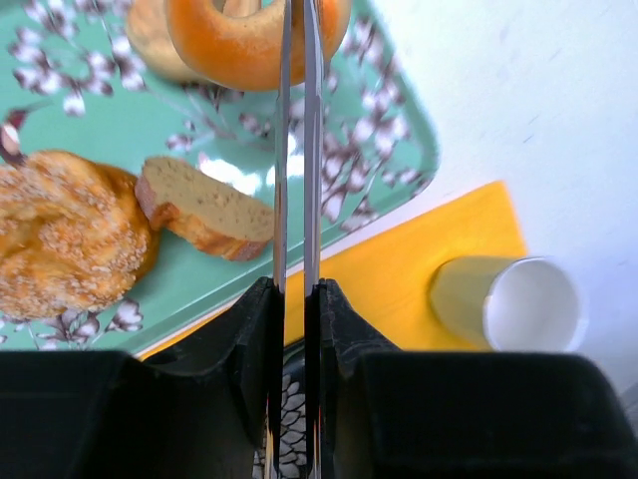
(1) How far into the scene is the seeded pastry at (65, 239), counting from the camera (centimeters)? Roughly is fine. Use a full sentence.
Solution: The seeded pastry at (65, 239) appears at a camera distance of 27 cm.
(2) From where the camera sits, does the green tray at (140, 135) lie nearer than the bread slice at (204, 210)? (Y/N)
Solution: N
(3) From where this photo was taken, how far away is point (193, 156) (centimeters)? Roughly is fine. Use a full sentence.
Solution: Seen from the camera, point (193, 156) lies at a depth of 34 cm.
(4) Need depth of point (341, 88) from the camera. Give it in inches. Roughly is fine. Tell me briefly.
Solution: The depth of point (341, 88) is 14 in.
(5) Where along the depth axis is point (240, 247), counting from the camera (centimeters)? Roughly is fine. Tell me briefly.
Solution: Point (240, 247) has a depth from the camera of 28 cm.
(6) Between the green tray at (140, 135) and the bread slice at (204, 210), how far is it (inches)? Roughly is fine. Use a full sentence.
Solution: The distance of the bread slice at (204, 210) from the green tray at (140, 135) is about 5 in.
